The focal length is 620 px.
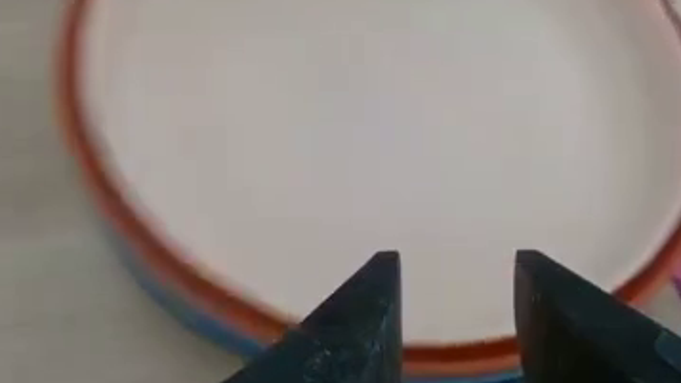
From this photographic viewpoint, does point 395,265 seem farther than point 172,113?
No

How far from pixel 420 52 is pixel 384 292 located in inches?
5.46

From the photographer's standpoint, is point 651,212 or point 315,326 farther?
point 651,212

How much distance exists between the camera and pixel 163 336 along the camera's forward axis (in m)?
0.180

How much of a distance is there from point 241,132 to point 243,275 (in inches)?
1.93

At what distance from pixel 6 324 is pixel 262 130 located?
8.7 cm

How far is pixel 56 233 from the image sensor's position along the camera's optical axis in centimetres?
19.5

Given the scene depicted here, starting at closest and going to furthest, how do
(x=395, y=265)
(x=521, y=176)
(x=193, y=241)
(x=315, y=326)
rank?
(x=315, y=326), (x=395, y=265), (x=193, y=241), (x=521, y=176)

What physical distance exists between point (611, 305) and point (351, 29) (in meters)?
0.154

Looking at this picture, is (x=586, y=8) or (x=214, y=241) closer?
(x=214, y=241)

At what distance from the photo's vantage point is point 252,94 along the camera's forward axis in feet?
0.637

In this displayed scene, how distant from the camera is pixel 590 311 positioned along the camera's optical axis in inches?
3.09

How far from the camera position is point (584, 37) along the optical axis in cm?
21.2

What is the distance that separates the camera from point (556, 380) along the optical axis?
8.3 centimetres

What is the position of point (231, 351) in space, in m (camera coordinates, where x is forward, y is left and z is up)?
(0.178, 0.030, -0.044)

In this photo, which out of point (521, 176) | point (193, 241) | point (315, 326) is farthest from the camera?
point (521, 176)

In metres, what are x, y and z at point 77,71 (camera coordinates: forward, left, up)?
(0.176, 0.071, 0.033)

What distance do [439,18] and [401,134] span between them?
55mm

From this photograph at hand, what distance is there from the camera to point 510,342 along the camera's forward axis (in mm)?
140

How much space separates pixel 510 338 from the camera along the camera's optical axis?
0.141 meters

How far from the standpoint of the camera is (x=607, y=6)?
0.698ft

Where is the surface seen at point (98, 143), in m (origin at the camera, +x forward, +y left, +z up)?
(0.166, 0.062, 0.012)

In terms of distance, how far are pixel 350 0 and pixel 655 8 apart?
0.108 metres
